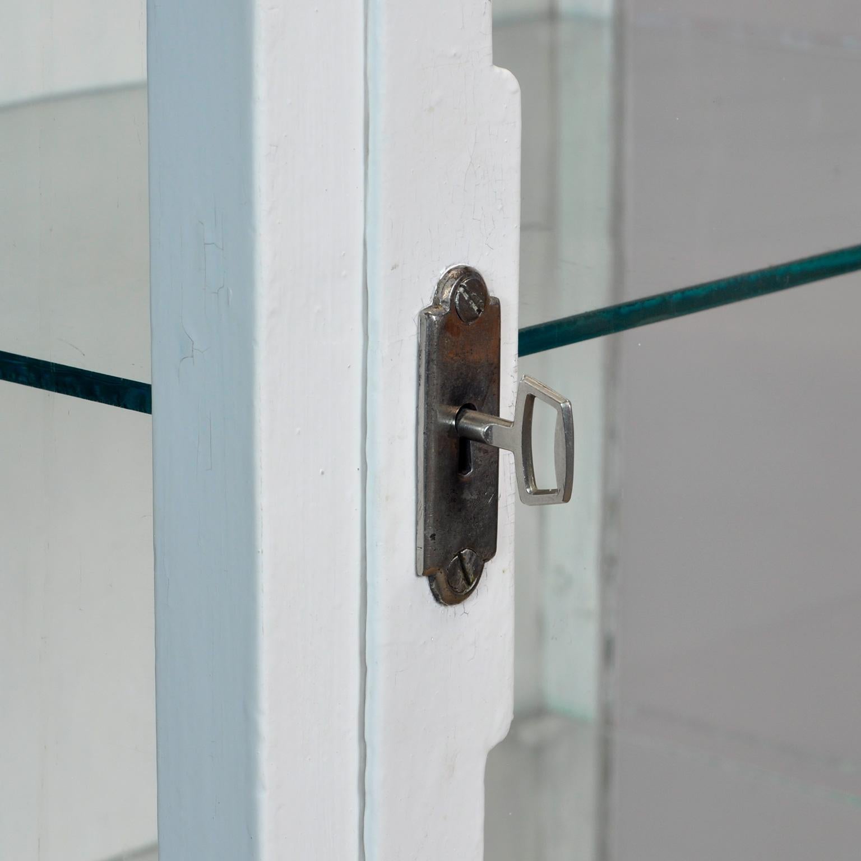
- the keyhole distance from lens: 39.1 cm
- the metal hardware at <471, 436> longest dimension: 7.4 cm
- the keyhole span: 1.6 cm
